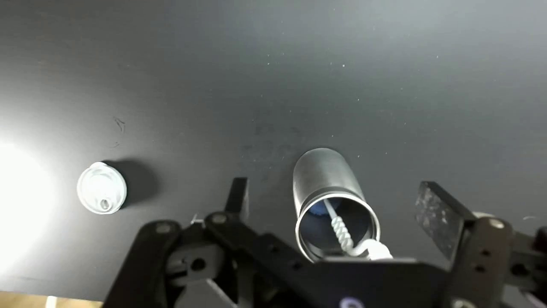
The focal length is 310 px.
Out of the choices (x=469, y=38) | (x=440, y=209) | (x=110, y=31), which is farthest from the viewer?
(x=110, y=31)

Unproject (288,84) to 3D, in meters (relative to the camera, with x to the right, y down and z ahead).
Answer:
(0.022, -0.116, 0.515)

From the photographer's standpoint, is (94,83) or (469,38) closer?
(469,38)

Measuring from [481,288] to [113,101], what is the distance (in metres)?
0.58

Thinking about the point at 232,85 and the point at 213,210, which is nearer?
the point at 232,85

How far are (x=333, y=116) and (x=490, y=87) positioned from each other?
247mm

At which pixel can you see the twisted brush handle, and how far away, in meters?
[341, 233], 0.359 meters

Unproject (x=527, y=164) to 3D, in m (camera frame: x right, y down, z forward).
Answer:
(0.415, 0.016, 0.514)

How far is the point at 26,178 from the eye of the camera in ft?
1.92

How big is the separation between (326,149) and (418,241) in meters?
0.23

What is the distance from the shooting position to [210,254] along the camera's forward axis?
0.372ft

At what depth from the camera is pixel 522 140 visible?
0.51 metres

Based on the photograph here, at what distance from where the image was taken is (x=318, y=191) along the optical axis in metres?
0.34

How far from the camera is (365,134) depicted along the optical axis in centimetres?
52.3

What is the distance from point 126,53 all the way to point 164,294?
0.53 meters

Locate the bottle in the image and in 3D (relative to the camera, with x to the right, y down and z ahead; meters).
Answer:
[324,170], at (0.064, 0.020, 0.406)

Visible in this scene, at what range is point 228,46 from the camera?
50.9cm

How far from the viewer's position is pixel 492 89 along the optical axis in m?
0.49

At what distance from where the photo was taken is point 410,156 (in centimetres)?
52.6
